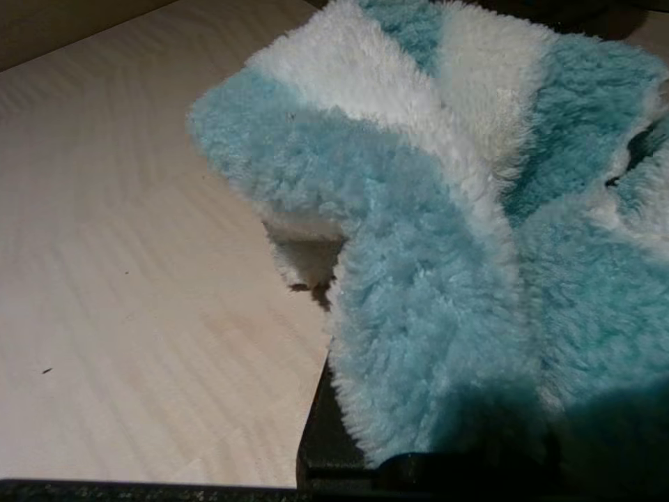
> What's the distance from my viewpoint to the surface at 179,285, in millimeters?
I'd estimate 194 mm.
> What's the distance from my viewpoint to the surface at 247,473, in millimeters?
I'd estimate 144 mm.
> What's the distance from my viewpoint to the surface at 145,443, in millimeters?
I'd estimate 156 mm.
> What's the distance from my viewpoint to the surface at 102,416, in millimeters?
I'd estimate 164 mm.
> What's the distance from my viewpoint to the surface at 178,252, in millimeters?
I'd estimate 205 mm.
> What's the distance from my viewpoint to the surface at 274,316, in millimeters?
I'd estimate 177 mm.
